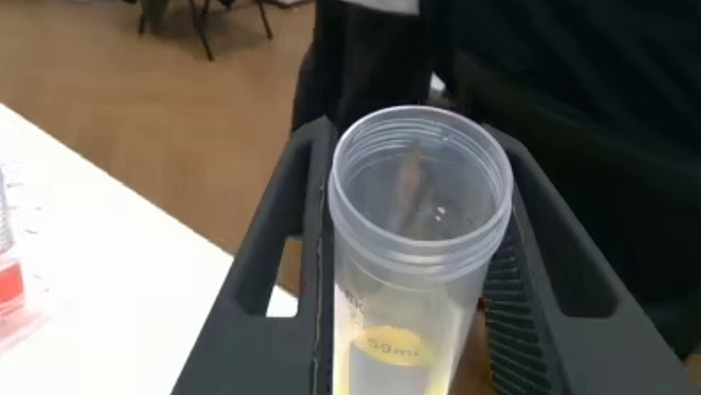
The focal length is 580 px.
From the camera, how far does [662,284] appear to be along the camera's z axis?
0.763 m

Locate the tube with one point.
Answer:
(408, 261)

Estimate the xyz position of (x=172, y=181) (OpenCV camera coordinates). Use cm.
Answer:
(-53.5, -5.0, 173.9)

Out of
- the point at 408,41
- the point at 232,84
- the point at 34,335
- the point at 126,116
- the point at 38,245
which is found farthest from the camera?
the point at 232,84

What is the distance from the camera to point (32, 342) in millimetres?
389

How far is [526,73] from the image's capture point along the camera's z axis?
717 millimetres

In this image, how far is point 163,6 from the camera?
8.009 feet

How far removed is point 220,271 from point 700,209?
1.746 feet

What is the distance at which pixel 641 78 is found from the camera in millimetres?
643

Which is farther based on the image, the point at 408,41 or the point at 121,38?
the point at 121,38

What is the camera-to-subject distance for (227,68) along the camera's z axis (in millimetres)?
2443

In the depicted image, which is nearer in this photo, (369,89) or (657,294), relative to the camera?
(657,294)

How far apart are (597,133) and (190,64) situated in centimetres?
205.5

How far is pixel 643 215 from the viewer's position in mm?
689

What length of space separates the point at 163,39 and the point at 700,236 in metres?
2.407

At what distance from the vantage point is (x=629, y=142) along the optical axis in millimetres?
638

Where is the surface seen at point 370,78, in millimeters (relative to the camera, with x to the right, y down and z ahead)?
(41, -236, 1134)

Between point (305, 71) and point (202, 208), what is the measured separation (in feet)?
1.815
